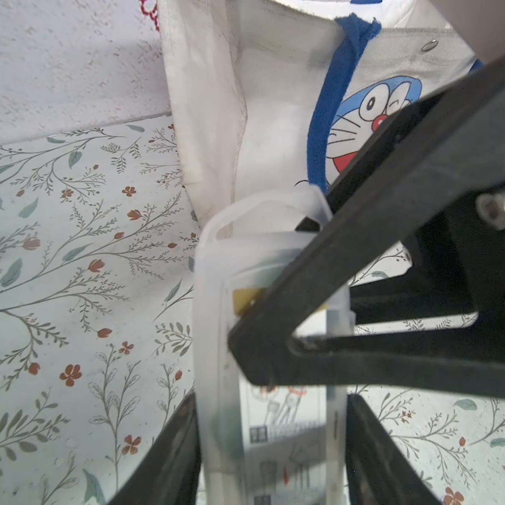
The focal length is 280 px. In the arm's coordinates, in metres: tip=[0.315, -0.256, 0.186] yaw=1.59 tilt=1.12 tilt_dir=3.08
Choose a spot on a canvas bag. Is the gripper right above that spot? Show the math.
Canvas bag: at (248, 53)
Going straight down, the gripper lands at: (281, 409)
Error right in the image ≈ -0.024 m
Error up in the image ≈ 0.170 m
Image right, in the arm's axes = (cos(yaw), sin(yaw)) = (cos(1.59), sin(1.59)) = (-0.019, 1.000)
Image up, in the arm's axes = (-sin(yaw), cos(yaw)) = (-1.000, -0.019)
Move = error right * image right + error up * image up = -0.024 * (-0.019, 1.000) + 0.170 * (-1.000, -0.019) = (-0.170, -0.027) m
Target = tip + move = (0.315, -0.256) + (-0.170, -0.027) = (0.145, -0.283) m
Distance to move = sqrt((-0.170)^2 + (-0.027)^2) = 0.172 m
Lined up (within 0.02 m)? 0.172 >= 0.02, so no
